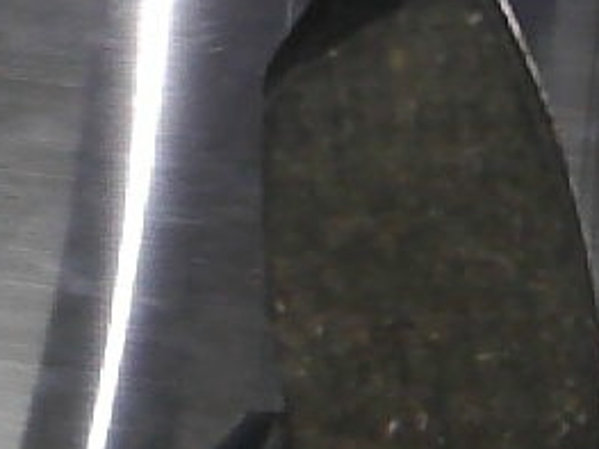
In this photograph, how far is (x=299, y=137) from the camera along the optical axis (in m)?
0.117

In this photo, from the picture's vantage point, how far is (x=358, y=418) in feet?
0.380

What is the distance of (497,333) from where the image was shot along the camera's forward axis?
0.114 m

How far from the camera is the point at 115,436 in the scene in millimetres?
275

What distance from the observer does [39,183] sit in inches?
11.01

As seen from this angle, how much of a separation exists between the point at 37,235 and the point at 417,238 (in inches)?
7.07

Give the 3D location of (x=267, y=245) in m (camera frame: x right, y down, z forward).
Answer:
(-0.003, 0.002, 0.125)

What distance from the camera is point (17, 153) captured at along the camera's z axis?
281 millimetres

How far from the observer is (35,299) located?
10.98 inches

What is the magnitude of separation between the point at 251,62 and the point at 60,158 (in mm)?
51

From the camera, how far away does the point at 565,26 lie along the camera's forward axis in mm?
261

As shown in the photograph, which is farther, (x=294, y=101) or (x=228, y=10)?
(x=228, y=10)

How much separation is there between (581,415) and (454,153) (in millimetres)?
30

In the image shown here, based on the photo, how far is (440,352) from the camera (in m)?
0.115

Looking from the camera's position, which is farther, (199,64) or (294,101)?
(199,64)

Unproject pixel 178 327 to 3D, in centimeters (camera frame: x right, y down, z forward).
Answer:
(-2.8, 2.4, 27.3)

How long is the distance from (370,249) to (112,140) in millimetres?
171

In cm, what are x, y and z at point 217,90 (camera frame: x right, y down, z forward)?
(-1.9, -3.2, 27.4)

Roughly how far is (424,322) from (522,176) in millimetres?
18

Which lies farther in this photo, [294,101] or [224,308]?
[224,308]
